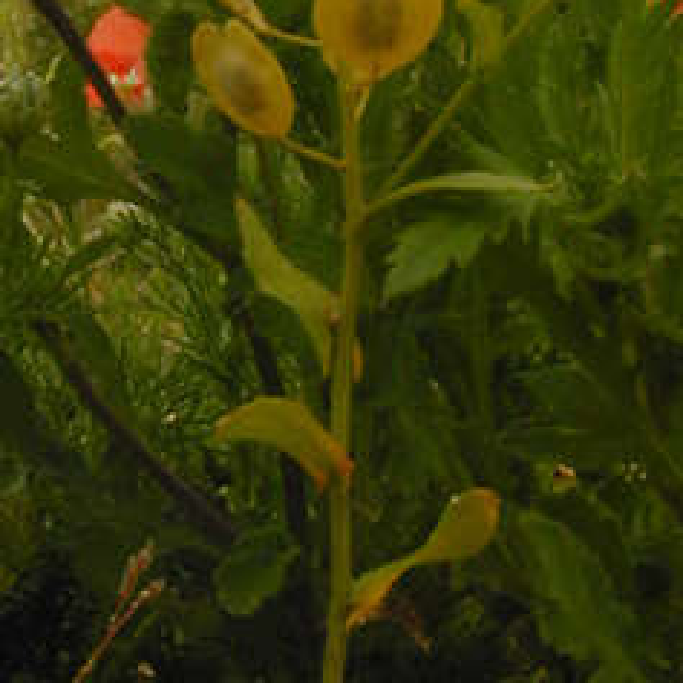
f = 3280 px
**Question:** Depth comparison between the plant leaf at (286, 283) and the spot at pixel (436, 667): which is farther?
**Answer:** The spot at pixel (436, 667)

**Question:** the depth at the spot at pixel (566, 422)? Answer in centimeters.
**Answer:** 40.2 centimeters

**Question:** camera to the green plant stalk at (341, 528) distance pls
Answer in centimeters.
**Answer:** 36.2 centimeters

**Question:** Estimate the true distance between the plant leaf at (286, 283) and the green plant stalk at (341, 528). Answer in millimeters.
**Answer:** 33 millimeters

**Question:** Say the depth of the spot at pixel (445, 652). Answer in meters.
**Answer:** 0.449 meters

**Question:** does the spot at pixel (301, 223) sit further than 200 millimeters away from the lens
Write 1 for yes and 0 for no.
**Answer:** 1

